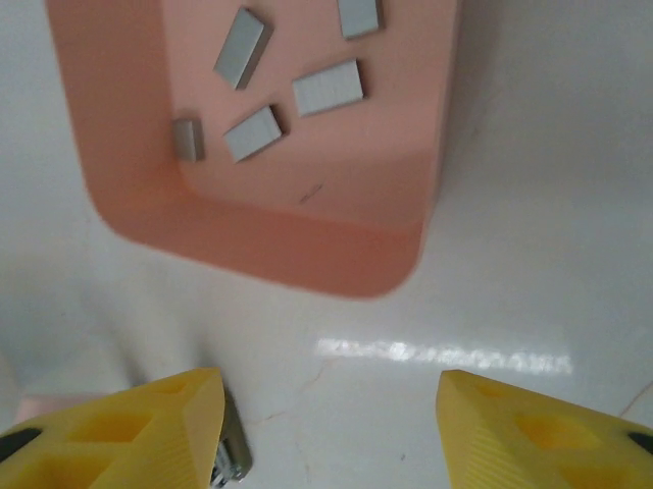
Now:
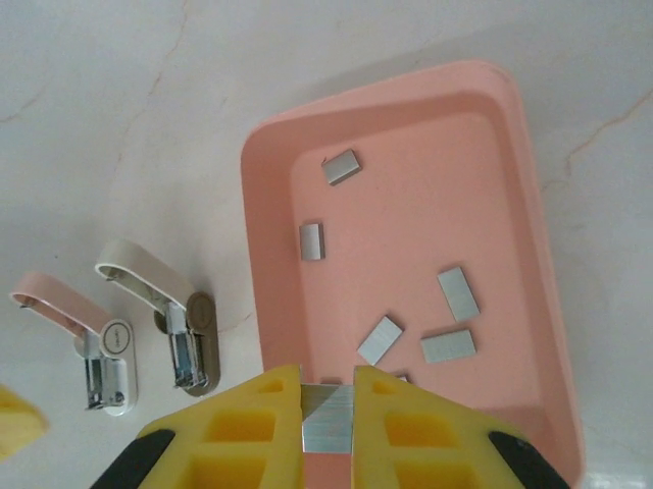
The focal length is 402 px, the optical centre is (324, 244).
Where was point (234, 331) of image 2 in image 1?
[258, 426]
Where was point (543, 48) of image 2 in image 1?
out of view
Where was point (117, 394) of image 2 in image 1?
hidden
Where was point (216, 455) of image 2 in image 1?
on the gripper
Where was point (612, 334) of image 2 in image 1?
out of view
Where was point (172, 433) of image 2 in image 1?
on the gripper
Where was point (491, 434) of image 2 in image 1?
on the gripper
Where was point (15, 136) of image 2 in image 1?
out of view
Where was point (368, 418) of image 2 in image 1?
on the gripper
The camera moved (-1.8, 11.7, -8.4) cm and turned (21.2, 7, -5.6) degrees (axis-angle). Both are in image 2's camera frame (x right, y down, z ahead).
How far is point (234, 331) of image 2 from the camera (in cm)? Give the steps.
Same point in image 1: (258, 426)
Lens distortion: small
Without the rotation = (258, 426) rotated by (-21.2, -7, 5.6) degrees = (144, 653)
Parallax in y = 653 - 331 = 322 px
Pixels from centre = 653 - 244 = 409 px
Depth = (focal length * move down - pixels from centre * move ahead) / parallax = (402 * 11.7 - 409 * (-8.4)) / 322 = (4703.4 - (-3435.6)) / 322 = 8139 / 322 = 25.3 cm
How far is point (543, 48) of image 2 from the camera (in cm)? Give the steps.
Same point in image 1: out of view, so can't triangulate
Depth: about 19.4 cm
